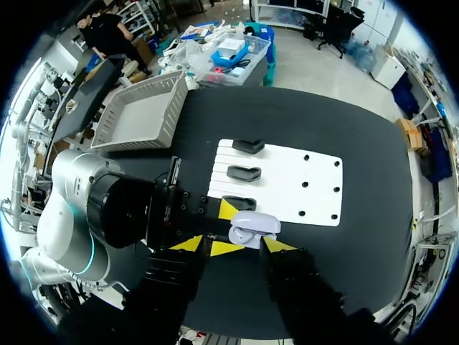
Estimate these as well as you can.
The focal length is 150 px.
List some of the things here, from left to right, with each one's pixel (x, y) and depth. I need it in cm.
gray plastic basket: [145, 114]; 42.1 cm
blue plastic tray: [216, 57]; 53.4 cm
black plastic handle: [239, 203]; 28.0 cm
black plastic handle: [240, 173]; 29.2 cm
black plastic handle: [252, 147]; 30.0 cm
white board: [295, 185]; 29.9 cm

